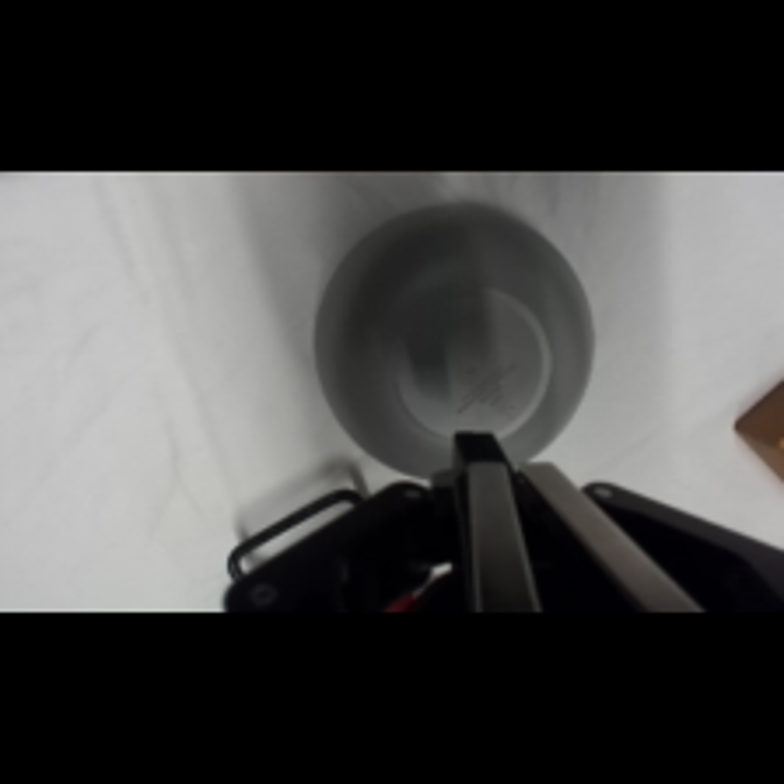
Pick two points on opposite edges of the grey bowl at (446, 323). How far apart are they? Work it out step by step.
Actual span ≈ 15.8 cm
Opposite edges: (316, 358), (590, 318)
Span in the image = √((590 - 316)² + (358 - 318)²) = 277 px
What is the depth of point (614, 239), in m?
0.263
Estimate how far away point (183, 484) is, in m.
0.294
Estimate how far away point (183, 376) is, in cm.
27.4
